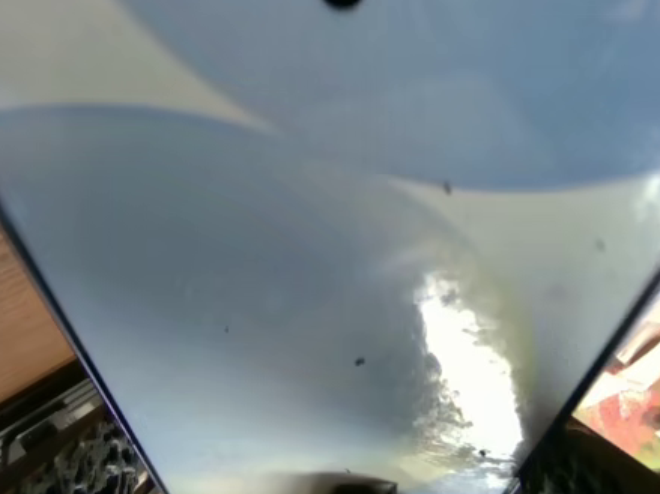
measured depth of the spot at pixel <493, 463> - 8.9 cm
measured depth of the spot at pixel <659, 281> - 6.4 cm
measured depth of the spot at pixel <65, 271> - 6.7 cm
